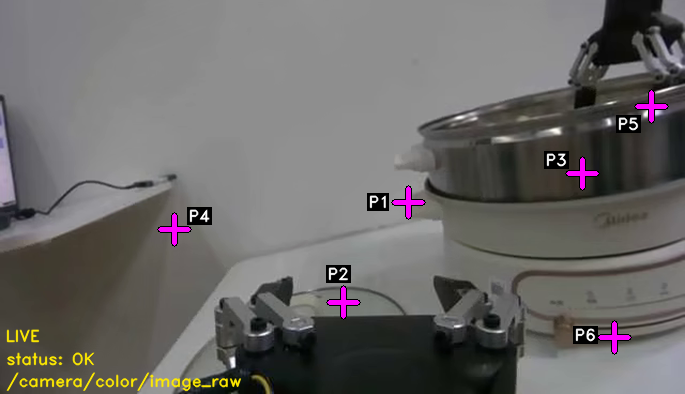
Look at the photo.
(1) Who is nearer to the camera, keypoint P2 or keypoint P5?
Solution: Keypoint P5
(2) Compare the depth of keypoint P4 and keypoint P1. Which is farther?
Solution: Keypoint P4
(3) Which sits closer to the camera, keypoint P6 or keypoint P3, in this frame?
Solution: Keypoint P3
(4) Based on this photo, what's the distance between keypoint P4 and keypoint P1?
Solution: 58.1 cm
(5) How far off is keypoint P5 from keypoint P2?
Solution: 40.7 cm
